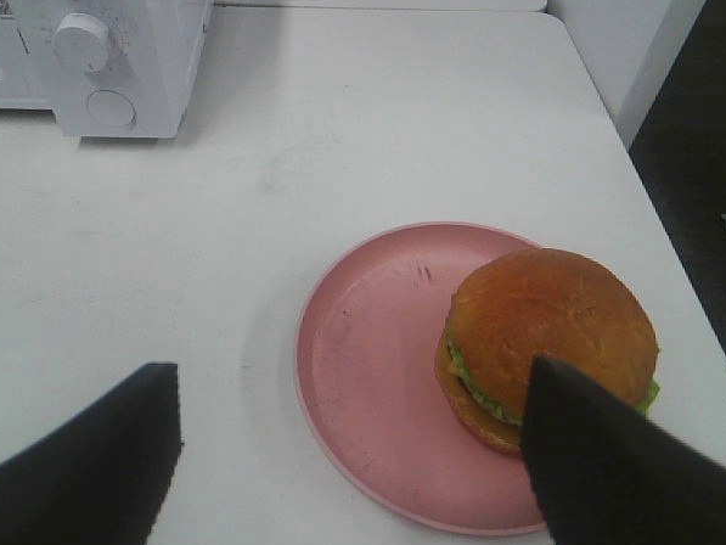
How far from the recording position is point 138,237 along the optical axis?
1.503ft

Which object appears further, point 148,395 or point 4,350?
point 4,350

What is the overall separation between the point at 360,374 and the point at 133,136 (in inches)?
11.09

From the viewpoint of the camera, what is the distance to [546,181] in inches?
20.42

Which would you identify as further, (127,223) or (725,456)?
(127,223)

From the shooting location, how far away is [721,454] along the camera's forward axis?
379 millimetres

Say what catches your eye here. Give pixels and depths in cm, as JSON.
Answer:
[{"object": "pink plate", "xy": [364, 381], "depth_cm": 38.9}, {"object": "burger", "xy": [546, 343], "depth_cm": 30.5}]

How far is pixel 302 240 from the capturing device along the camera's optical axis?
0.46m

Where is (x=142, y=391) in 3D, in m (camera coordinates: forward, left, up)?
(0.101, 0.036, -0.020)

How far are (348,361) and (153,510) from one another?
290 millimetres

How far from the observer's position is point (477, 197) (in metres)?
0.50

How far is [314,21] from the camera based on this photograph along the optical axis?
0.66 m

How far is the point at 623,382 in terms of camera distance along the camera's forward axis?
1.004 feet

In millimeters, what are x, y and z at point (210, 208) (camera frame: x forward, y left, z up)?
(479, 121, 51)

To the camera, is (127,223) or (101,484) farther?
(127,223)

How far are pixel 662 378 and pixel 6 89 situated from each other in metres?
0.52

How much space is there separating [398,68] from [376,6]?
118mm

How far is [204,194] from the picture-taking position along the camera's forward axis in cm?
48.9
